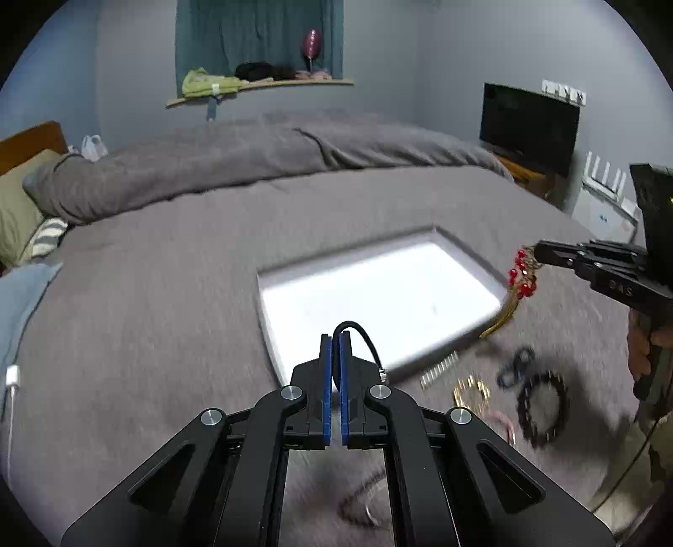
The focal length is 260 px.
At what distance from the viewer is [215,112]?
1.63 m

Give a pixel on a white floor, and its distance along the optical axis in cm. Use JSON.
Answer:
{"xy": [393, 301], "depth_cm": 32.0}

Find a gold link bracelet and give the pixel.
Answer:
[471,389]

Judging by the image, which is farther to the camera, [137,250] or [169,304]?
[137,250]

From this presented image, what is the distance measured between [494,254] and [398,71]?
247.8 cm

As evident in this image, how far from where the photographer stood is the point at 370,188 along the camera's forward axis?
612 mm

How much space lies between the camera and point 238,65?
1.75 m

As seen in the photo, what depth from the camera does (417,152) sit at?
0.76m

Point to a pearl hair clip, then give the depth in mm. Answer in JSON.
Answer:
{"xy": [440, 373], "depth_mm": 235}

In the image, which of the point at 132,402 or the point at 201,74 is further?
the point at 201,74

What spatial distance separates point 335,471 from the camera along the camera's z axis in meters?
0.17

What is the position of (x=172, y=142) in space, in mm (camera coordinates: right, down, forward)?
(-704, -579, 836)

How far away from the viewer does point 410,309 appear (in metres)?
0.31

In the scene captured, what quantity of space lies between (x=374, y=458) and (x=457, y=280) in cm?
26.4

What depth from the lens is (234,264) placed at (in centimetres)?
38.6

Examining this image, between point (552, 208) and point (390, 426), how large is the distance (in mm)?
903

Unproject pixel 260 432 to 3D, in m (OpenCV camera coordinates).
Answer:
(-0.020, 0.041, 0.058)

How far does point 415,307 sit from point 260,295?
0.19 meters

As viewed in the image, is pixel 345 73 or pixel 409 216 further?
pixel 345 73

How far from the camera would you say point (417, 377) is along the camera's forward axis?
234 millimetres

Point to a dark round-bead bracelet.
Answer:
(543,404)
